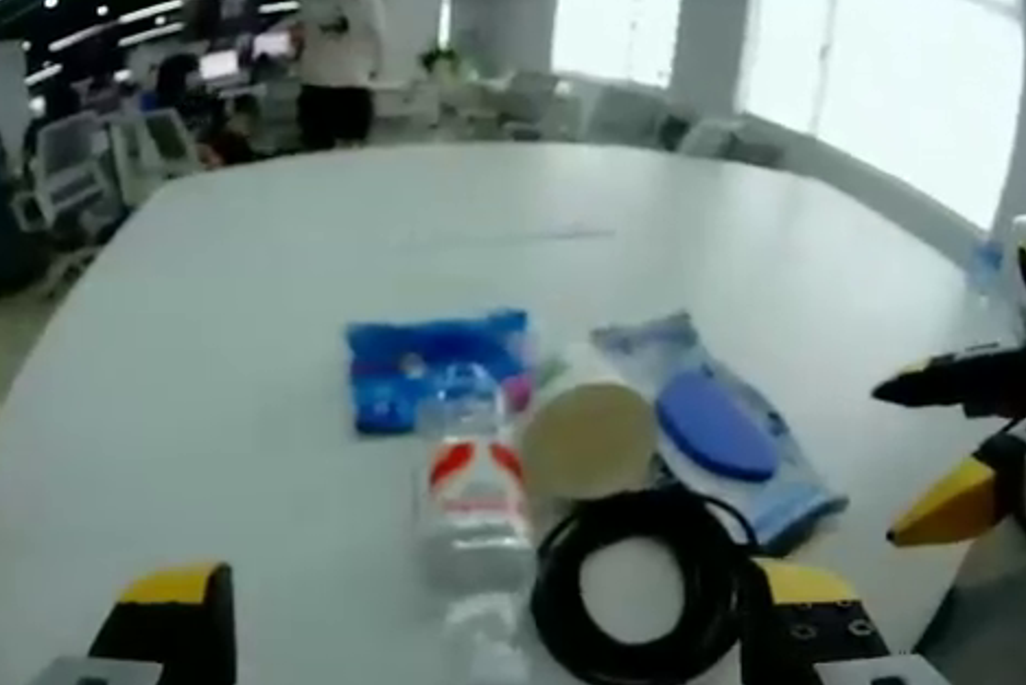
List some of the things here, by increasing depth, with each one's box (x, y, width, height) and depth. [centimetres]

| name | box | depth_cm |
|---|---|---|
| clear plastic bottle | [418, 363, 116, 232] | 18.1 |
| beige paper cup | [518, 344, 140, 157] | 22.5 |
| blue plastic packet | [591, 311, 256, 245] | 22.8 |
| blue wet wipes pack | [591, 313, 256, 243] | 28.5 |
| blue wet wipes pack | [346, 309, 183, 127] | 31.5 |
| office chair | [676, 116, 107, 53] | 126.6 |
| office chair | [258, 77, 42, 76] | 214.7 |
| office chair | [582, 83, 87, 66] | 216.9 |
| computer monitor | [199, 50, 42, 33] | 221.8 |
| office chair | [494, 70, 70, 70] | 264.9 |

